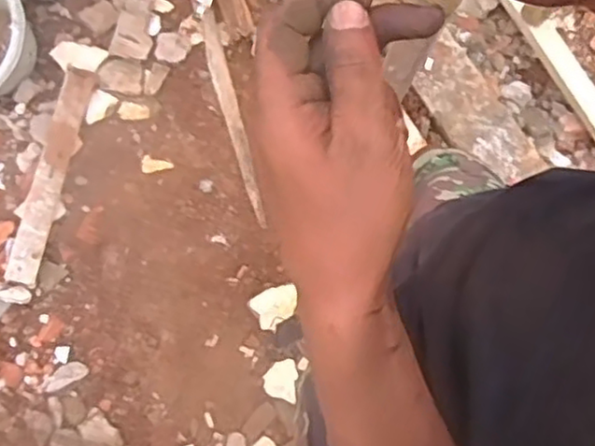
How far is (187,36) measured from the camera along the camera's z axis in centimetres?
155.7

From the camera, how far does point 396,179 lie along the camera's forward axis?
0.266 metres

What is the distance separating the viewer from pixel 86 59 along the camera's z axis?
1.475 m

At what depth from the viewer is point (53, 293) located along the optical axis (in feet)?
4.547

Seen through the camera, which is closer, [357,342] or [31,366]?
[357,342]

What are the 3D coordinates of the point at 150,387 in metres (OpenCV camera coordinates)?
(-0.296, 0.330, 1.370)

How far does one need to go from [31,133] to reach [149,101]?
0.265 meters

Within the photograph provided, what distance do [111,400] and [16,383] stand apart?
0.186 meters

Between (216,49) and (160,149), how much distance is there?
272mm

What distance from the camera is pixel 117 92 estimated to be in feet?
4.872

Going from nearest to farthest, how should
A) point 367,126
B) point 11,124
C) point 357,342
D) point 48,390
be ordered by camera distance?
point 367,126
point 357,342
point 48,390
point 11,124

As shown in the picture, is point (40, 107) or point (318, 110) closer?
point (318, 110)

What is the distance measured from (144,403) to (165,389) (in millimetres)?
49

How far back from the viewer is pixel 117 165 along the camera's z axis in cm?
145.8

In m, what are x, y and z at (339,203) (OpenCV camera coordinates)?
(0.016, -0.008, 0.266)

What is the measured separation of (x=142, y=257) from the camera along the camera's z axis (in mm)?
1424

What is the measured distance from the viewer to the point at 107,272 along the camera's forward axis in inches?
55.82

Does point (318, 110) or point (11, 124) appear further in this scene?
point (11, 124)

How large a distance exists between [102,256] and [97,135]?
0.266m

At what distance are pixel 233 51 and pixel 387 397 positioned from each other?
1.366 m

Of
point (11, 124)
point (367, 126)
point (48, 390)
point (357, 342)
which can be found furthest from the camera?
point (11, 124)

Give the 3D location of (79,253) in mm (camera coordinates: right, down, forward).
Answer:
(-458, 64, 1418)

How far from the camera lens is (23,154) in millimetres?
1449
